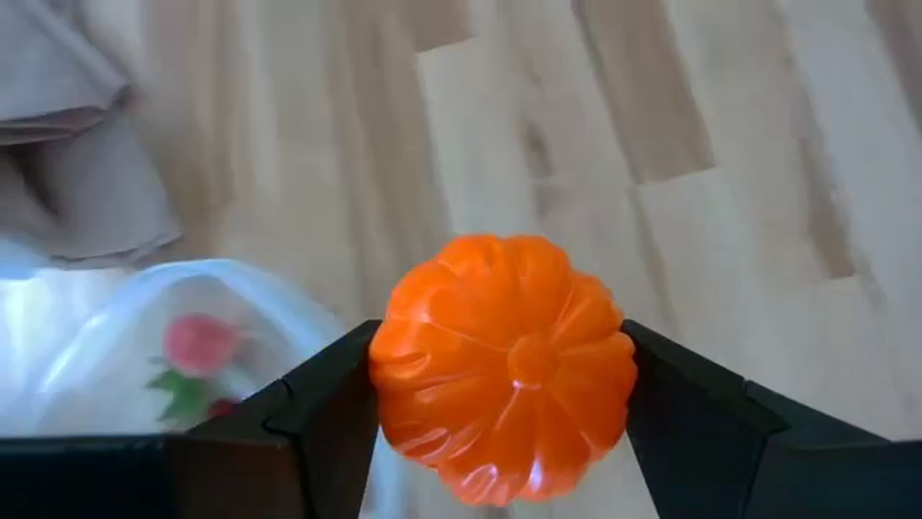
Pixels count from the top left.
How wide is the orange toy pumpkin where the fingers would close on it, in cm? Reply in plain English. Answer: 5cm
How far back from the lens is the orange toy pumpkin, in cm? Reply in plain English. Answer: Close to 8cm.
